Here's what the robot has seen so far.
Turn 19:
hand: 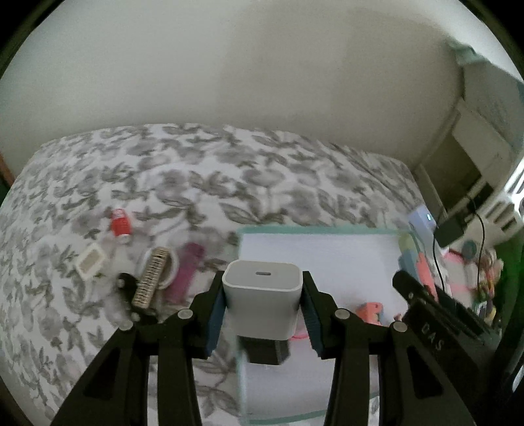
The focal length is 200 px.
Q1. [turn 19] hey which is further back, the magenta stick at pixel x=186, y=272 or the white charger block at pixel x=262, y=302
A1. the magenta stick

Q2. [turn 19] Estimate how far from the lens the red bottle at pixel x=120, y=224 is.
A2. 237 mm

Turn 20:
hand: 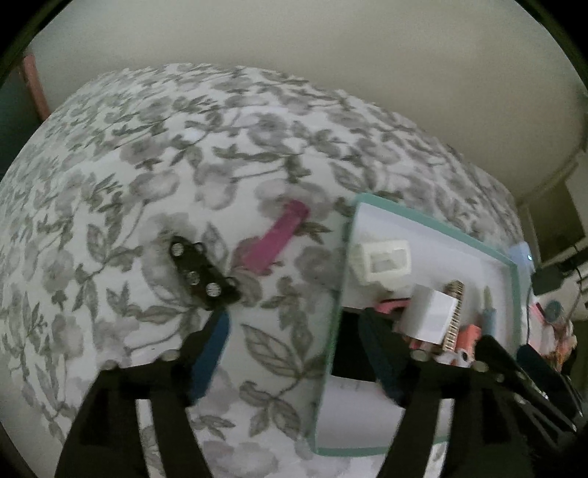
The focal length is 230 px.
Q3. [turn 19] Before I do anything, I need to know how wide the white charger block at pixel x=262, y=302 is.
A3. 38 mm

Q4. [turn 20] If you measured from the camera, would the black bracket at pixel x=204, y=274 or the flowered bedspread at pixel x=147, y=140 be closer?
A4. the black bracket

